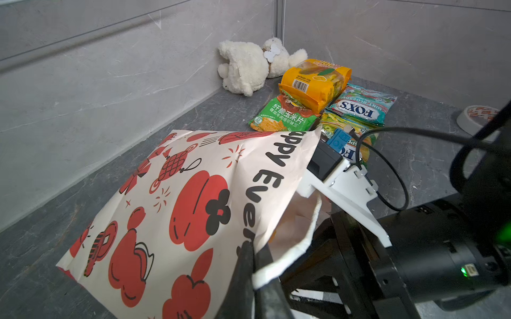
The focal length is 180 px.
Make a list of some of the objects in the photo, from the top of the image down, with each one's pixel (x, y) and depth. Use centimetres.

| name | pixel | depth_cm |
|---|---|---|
| white plush toy | [246, 72] | 50.0 |
| yellow candy bag | [314, 83] | 45.9 |
| teal candy bag | [371, 106] | 43.7 |
| green snack bag | [283, 113] | 45.6 |

